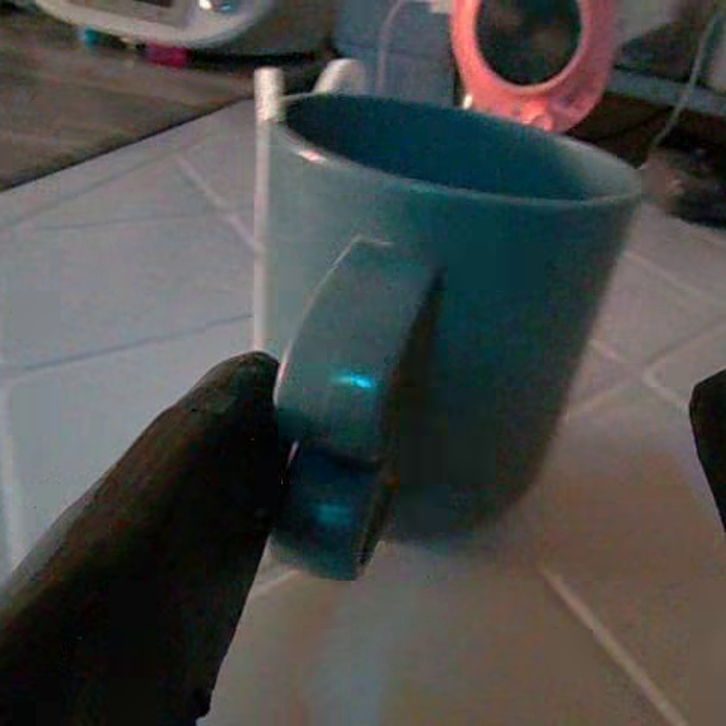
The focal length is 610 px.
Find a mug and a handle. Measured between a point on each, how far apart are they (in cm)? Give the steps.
Mug: pixel (442, 242), depth ~ 10.0 cm
Handle: pixel (351, 363), depth ~ 8.0 cm
Difference across the image ~ 2.3 cm
Depth difference = 10.0 - 8.0 = 2.0 cm
Total distance = sqrt(difference across the image**2 + depth difference**2) = sqrt(2.3**2 + 2.0**2) = 3.0 cm
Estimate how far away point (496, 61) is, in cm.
50.0
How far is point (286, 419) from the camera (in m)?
0.078
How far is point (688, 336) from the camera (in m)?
0.299
